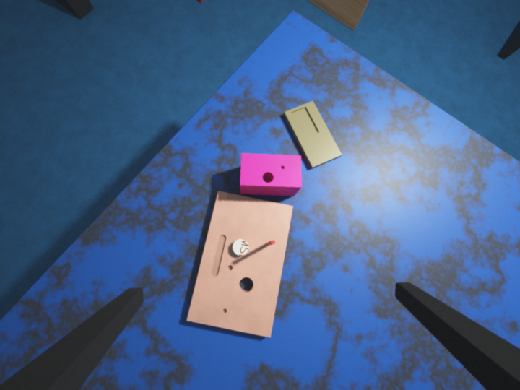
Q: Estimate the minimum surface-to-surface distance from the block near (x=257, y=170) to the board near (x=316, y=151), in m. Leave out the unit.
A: 0.027
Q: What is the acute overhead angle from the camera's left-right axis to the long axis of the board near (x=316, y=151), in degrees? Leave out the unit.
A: 66
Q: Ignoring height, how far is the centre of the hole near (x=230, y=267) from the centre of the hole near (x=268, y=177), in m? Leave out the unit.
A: 0.145
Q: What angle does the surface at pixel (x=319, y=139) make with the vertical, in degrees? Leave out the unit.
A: 90
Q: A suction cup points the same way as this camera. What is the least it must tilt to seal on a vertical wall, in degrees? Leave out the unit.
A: 77
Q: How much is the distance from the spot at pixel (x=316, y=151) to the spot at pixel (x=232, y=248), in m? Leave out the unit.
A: 0.222
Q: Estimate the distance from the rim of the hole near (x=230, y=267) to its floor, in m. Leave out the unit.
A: 0.006
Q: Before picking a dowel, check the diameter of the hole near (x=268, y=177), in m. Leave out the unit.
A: 0.017
